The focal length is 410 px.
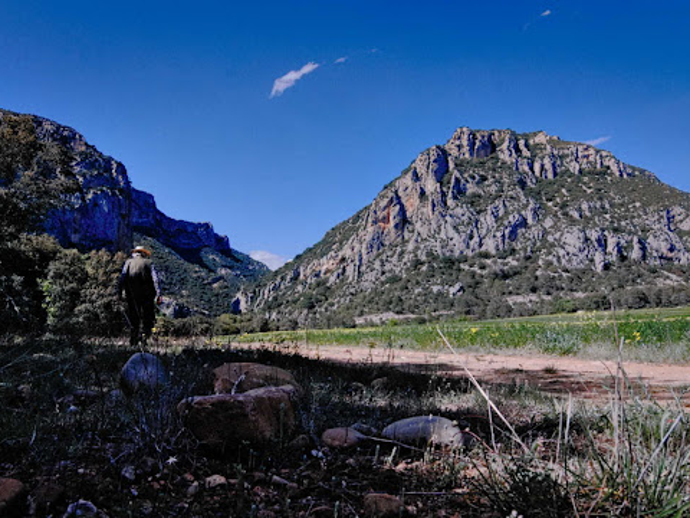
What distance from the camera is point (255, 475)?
2024mm

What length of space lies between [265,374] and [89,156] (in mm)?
47171

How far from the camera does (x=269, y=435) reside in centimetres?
248

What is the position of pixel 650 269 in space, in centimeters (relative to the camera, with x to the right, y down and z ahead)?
(5908, 212, 7976)

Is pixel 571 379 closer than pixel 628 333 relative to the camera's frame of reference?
Yes

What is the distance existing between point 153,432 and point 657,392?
6.31 m

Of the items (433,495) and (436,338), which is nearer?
(433,495)

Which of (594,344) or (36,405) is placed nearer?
(36,405)

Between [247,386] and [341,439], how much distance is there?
144cm

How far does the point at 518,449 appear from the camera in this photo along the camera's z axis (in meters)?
2.53

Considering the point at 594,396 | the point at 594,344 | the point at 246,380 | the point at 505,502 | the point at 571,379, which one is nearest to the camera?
the point at 505,502

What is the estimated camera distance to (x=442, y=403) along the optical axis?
4.27m

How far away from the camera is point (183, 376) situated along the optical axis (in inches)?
152

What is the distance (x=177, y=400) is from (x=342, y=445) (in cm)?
111

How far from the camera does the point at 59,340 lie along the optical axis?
7684 mm

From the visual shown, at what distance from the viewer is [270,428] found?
251 cm

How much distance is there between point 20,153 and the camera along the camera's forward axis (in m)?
16.3

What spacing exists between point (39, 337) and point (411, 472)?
8.60 m

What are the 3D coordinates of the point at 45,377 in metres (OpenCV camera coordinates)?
(-3.07, 1.22, 4.15)

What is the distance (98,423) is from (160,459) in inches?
33.3

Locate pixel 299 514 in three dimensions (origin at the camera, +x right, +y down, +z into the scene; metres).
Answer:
(-0.19, 1.05, 1.69)

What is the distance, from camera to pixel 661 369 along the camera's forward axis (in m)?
8.86

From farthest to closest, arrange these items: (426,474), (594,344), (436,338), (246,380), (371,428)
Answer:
(436,338), (594,344), (246,380), (371,428), (426,474)
